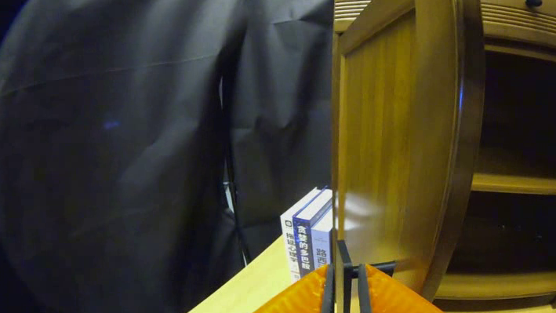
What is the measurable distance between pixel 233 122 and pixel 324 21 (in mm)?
431

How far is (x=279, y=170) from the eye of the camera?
78.3 cm

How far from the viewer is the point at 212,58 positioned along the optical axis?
2.011 feet

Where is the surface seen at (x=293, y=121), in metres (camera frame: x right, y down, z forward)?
(0.043, -0.116, 0.724)

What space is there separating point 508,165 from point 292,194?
0.630 m

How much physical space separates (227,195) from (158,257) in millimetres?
338

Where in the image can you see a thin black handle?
(344, 299)

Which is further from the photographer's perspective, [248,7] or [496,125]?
[248,7]

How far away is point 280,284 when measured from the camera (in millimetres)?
580

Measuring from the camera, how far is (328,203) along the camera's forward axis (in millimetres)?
505

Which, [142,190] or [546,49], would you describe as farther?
[142,190]

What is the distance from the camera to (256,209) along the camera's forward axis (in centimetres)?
82.8

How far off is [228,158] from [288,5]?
1.873ft

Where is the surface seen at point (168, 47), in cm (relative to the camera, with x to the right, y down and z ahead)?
(-29.4, -29.6, 53.6)

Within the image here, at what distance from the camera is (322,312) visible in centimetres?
8.3

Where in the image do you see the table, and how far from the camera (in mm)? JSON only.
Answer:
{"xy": [237, 307], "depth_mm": 504}

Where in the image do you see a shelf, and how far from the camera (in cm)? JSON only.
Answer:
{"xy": [551, 183], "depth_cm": 20.3}

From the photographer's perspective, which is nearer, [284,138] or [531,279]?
[531,279]

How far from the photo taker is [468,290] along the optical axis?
31.2 cm

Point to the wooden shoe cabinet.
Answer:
(551,23)

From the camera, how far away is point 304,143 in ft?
2.474
